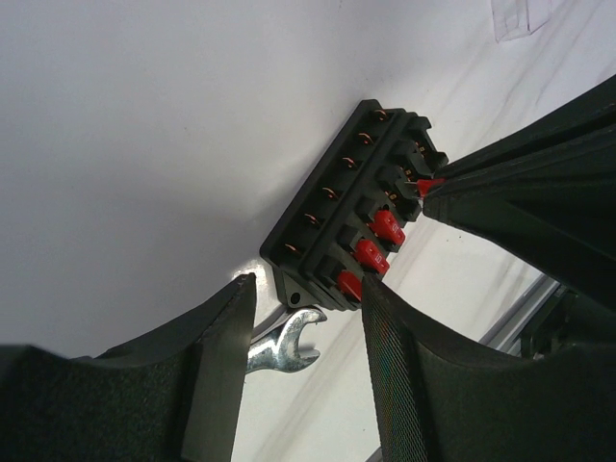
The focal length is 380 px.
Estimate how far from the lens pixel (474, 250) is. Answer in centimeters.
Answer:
28.6 cm.
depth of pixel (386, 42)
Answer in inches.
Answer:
7.5 in.
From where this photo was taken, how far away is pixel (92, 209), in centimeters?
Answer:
12.0 cm.
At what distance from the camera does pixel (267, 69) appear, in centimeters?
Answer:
15.1 cm.
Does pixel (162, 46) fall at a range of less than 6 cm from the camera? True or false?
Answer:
False.
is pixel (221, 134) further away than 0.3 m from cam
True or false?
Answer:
False.
